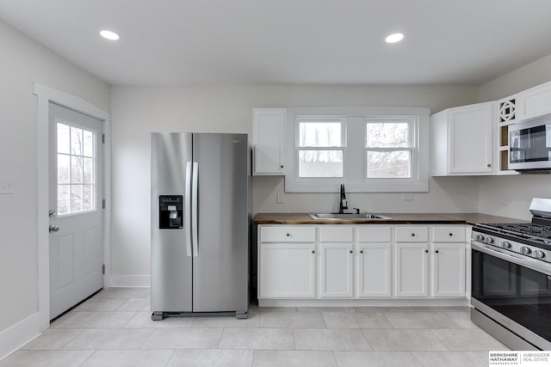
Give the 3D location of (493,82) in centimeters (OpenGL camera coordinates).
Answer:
(251, 116, -319)

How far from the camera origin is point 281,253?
2844mm

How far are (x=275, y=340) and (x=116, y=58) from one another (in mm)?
2958

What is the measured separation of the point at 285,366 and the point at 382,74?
2927 mm

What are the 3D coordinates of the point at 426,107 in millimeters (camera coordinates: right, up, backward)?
(1841, 923, -3387)

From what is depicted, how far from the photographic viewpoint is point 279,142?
10.4ft

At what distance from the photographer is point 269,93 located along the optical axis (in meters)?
3.40

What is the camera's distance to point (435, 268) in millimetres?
2824

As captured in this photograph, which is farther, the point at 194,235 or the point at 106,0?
the point at 194,235

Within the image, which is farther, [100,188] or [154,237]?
[100,188]

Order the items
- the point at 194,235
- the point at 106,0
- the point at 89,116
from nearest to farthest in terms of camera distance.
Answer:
the point at 106,0 → the point at 194,235 → the point at 89,116

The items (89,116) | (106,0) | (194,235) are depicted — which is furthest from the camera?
(89,116)

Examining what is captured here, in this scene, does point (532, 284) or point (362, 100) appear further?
point (362, 100)

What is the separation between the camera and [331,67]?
285cm

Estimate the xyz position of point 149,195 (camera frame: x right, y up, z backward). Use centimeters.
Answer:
(-155, -15, -343)

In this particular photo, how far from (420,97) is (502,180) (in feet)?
4.27

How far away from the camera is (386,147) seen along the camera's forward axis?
11.3ft

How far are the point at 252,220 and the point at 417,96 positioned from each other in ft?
8.26

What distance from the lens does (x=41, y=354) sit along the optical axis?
2102 mm

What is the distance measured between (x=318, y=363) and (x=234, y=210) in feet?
4.63

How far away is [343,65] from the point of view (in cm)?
281

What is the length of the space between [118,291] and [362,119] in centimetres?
357

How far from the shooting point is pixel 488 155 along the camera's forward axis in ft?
9.39
